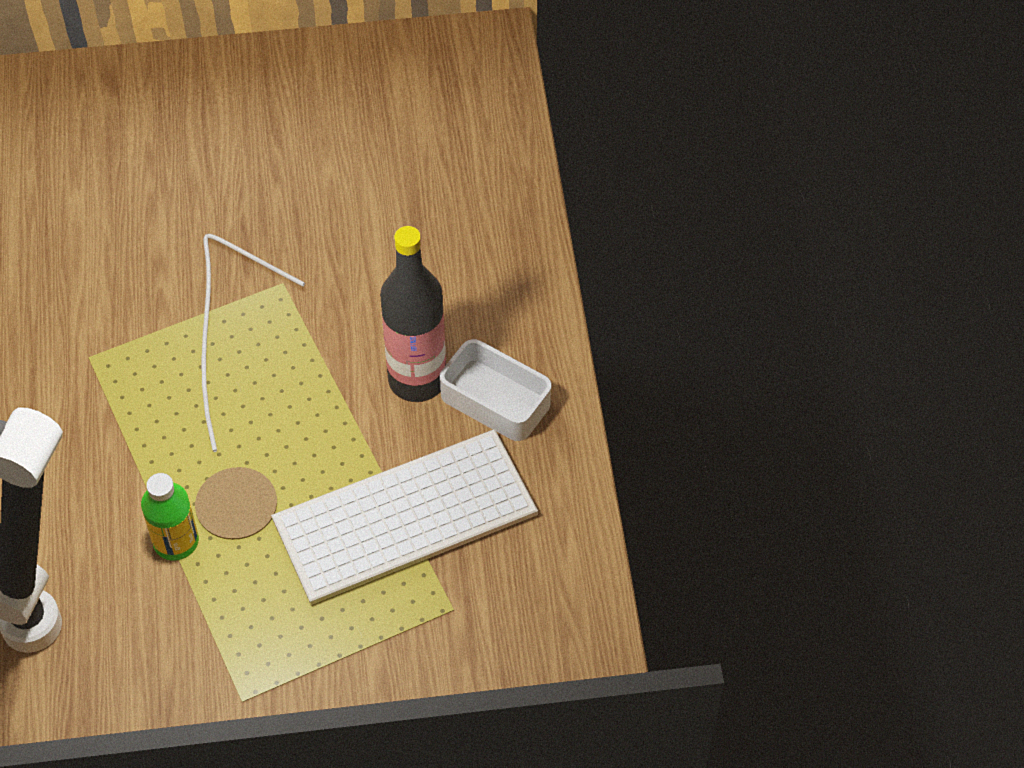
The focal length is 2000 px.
The range from the camera to the keyboard located at (x=403, y=516) is 2.46 m.
In the depth comparison of the spot at (x=777, y=658) and the tray located at (x=495, y=390), the closer one is the tray located at (x=495, y=390).
When the coaster located at (x=236, y=503) and the spot at (x=710, y=258) are compared by camera distance, the farther is the spot at (x=710, y=258).
Along the camera's viewing axis, the spot at (x=472, y=525) is 2.45 m out.
Of the bottle located at (x=413, y=322) and the spot at (x=606, y=404), the one with the larger depth is the spot at (x=606, y=404).
Of the spot at (x=759, y=442) and the spot at (x=525, y=2), the more distant from the viewpoint is the spot at (x=759, y=442).
The z-distance from the camera to the spot at (x=91, y=521) is 2.47 m.
